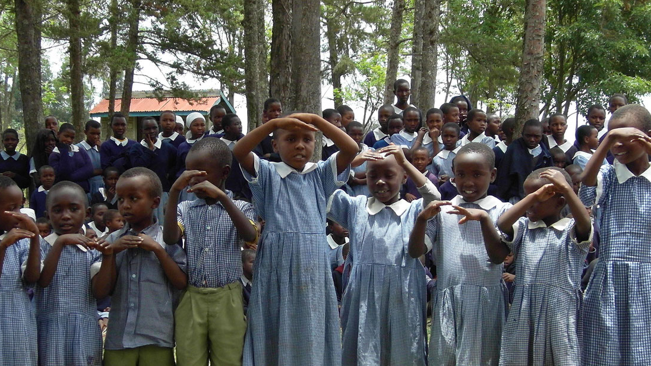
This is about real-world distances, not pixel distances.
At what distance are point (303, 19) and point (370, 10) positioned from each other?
2162cm

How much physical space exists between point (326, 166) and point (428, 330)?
4074 millimetres

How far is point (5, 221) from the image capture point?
4.54 metres

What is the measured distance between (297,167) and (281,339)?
0.94 meters

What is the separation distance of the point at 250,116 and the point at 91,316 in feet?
41.8

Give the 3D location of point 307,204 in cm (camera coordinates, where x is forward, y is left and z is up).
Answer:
(498, 10, -12)

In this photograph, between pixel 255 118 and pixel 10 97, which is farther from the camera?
pixel 10 97

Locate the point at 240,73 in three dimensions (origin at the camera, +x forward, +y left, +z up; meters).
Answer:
(22.78, 2.11, 2.69)

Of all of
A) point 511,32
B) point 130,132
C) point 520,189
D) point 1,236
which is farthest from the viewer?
point 130,132

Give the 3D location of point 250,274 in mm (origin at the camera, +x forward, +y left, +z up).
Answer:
(8968, 742, -899)

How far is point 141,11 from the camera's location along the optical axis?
2169 cm

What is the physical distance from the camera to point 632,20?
27.1 meters

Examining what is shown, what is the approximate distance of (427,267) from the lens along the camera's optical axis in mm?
8759

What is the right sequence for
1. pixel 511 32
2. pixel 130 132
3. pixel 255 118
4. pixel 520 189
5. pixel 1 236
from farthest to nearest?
pixel 130 132
pixel 511 32
pixel 255 118
pixel 520 189
pixel 1 236

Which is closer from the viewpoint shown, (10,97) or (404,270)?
(404,270)

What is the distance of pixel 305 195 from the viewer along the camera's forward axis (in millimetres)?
4986

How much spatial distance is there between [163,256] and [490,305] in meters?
1.78

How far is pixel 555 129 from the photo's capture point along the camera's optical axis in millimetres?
11172

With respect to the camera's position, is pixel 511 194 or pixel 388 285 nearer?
pixel 388 285

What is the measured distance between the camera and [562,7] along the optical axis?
2788cm

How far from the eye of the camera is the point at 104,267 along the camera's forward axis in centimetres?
459

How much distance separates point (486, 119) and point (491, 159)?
21.4ft

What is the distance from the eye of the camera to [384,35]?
30.7 metres
